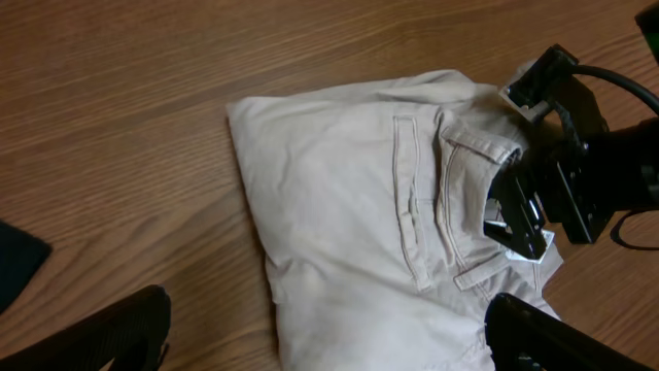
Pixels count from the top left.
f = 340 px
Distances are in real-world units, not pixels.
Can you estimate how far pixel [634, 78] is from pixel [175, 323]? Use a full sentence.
The vector from pixel [175, 323] to pixel [634, 78] has a length of 59.0 cm.
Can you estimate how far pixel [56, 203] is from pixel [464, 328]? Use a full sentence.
The vector from pixel [464, 328] to pixel [56, 203] has a length of 36.4 cm.
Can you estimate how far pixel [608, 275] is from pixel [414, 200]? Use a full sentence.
The vector from pixel [414, 200] to pixel [608, 275] has a length of 26.0 cm.
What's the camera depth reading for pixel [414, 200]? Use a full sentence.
The estimated depth of pixel [414, 200] from the camera is 30.4 cm.
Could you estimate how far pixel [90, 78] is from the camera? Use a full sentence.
Along the camera's viewing axis, pixel [90, 78] is 29.3 cm out.
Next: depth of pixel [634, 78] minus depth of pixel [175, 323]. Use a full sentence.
Behind pixel [175, 323], at a greater camera distance, sits pixel [634, 78], by 14.2 cm.
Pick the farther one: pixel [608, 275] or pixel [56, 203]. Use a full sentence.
Seen from the camera, of pixel [608, 275] and pixel [56, 203] the further one is pixel [608, 275].
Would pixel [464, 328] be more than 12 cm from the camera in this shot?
yes
